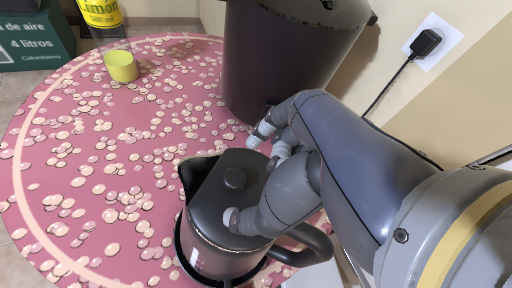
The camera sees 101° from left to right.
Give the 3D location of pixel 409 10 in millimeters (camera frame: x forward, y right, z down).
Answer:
(437, 313, -272)

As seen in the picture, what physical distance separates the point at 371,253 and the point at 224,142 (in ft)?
1.551

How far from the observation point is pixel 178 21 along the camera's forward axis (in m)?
1.921

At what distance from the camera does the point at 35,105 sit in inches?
18.71

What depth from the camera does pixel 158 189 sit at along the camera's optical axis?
1.415 feet

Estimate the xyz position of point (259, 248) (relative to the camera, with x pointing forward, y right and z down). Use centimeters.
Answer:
(21.4, 0.4, 10.4)

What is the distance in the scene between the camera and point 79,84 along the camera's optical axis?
53.0 cm

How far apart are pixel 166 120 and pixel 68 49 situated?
1.404 m

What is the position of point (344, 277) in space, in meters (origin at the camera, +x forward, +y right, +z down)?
(1.071, 0.442, 0.667)

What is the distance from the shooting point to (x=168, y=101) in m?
0.559

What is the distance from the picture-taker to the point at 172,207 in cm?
41.8

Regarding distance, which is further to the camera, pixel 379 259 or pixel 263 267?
pixel 263 267

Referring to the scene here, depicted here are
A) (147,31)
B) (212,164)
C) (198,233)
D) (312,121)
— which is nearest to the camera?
(312,121)

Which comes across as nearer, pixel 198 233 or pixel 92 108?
pixel 198 233

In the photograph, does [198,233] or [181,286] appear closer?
[198,233]

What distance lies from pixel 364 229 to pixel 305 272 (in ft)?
2.671

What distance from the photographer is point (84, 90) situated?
0.524m

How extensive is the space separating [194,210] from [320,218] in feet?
1.116

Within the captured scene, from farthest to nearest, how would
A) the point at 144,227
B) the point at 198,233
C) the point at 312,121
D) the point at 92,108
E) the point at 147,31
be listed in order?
the point at 147,31 → the point at 92,108 → the point at 144,227 → the point at 198,233 → the point at 312,121

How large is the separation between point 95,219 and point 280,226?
1.345ft

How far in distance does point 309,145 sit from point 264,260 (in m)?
0.344

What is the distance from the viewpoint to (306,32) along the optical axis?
33.9 cm

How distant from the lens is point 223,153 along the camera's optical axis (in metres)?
0.259
